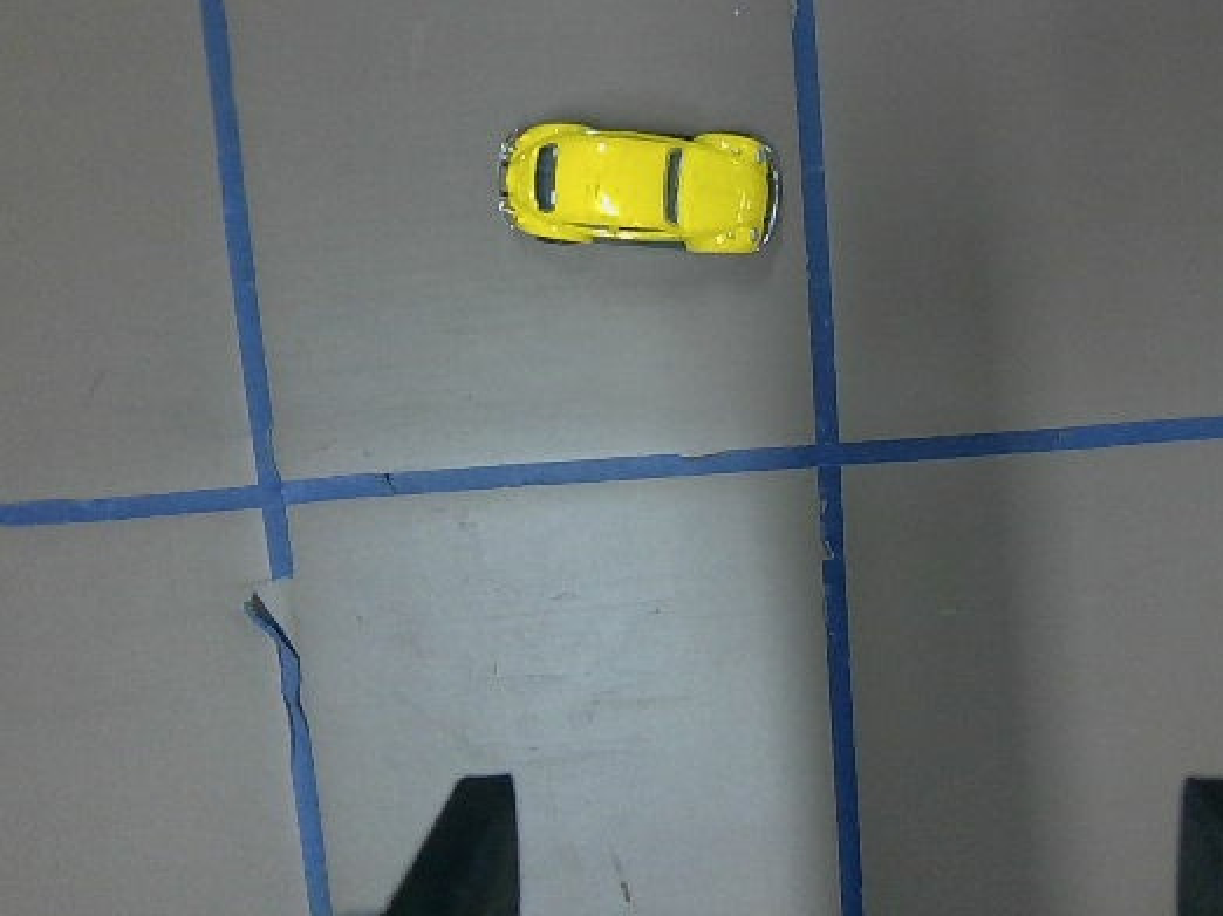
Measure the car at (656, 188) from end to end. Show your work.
Actual span ~ 11.6 cm
Opposite edges: (497, 177), (779, 197)
Span in the image = sqrt((779 - 497)**2 + (197 - 177)**2) = 283 px
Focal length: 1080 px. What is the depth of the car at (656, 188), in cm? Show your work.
Depth = focal length * actual span / span in the image = 1080 * 11.6 / 283 = 44.3 cm
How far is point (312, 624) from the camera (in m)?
0.476
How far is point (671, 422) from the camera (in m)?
0.469
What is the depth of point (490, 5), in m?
0.446
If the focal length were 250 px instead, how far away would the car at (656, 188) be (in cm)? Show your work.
Depth = focal length * actual span / span in the image = 250 * 11.6 / 283 = 10.2 cm
